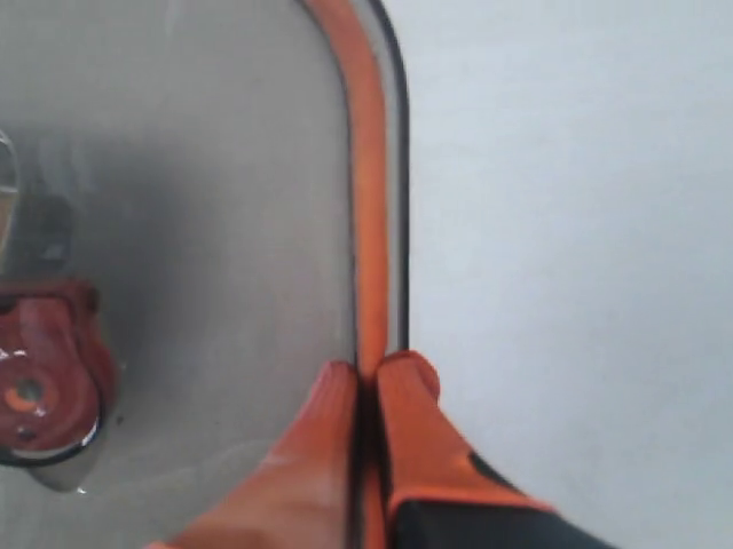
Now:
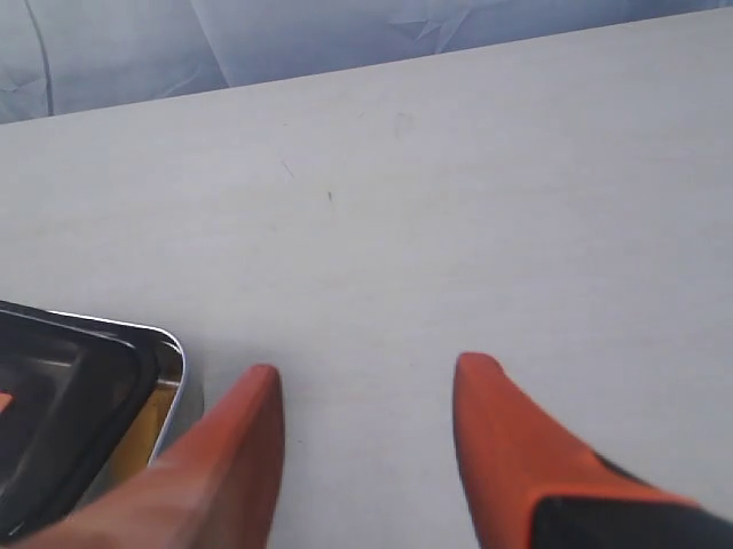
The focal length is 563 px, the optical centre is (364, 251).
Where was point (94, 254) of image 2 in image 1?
out of view
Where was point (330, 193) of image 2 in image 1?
out of view
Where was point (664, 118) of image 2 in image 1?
out of view
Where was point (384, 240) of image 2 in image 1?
out of view
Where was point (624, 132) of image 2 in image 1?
out of view
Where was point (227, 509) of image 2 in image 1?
on the gripper
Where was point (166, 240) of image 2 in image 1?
out of view
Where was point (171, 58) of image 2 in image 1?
out of view
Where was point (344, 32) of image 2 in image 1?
out of view
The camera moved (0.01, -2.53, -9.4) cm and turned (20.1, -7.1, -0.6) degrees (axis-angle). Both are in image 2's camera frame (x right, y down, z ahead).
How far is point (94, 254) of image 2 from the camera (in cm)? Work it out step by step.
Match in image 1: out of view, so can't triangulate
Estimated depth: about 51.3 cm
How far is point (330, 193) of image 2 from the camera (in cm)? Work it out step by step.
Match in image 1: out of view, so can't triangulate
Estimated depth: about 51.8 cm
